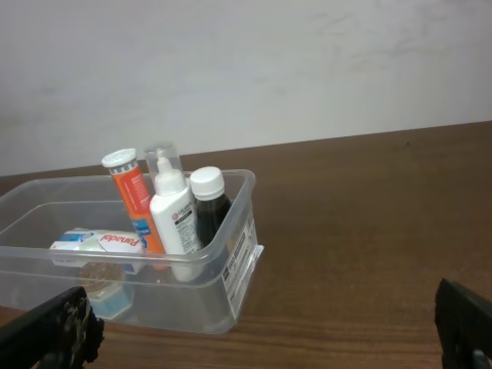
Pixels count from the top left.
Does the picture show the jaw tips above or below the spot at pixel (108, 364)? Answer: In the picture, the jaw tips are above the spot at pixel (108, 364).
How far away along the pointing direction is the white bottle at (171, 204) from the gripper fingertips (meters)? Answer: That'd be 0.202 m.
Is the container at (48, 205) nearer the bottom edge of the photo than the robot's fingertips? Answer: No.
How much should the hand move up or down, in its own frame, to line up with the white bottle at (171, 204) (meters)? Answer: Shift 0.076 m down.
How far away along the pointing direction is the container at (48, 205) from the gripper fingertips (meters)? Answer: That'd be 0.313 m.
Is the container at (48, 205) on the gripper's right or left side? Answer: That's left.
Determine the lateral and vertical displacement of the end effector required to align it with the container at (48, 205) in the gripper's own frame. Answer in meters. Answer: It's 0.268 m to the left and 0.137 m down in the gripper's frame.
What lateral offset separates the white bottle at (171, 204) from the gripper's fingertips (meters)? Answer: 0.074 m to the left, approximately.
